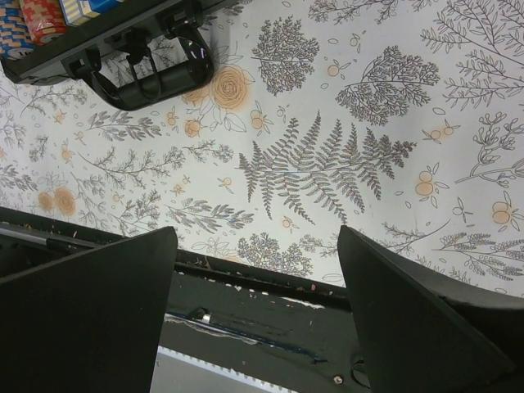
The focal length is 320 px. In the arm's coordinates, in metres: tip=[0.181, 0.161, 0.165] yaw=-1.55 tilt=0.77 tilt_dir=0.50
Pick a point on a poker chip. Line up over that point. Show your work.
Poker chip: at (42, 14)
Going straight down, the gripper lands at: (326, 182)
Offset right in the image: about -0.243 m
Offset up in the image: about 0.148 m
Image right, in the arm's axes = (cos(yaw), sin(yaw)) = (cos(-1.55), sin(-1.55)) = (0.021, -1.000)
Image up, in the arm's axes = (-sin(yaw), cos(yaw)) = (1.000, 0.021)
Move = offset right * image right + offset up * image up = -0.243 * (0.021, -1.000) + 0.148 * (1.000, 0.021) = (0.143, 0.246) m
Goal = tip + move = (0.181, 0.161) + (0.143, 0.246) = (0.324, 0.407) m
Distance to move = sqrt(0.143^2 + 0.246^2) = 0.285 m
Lined up to begin with (within 0.02 m)? 0.285 >= 0.02, so no
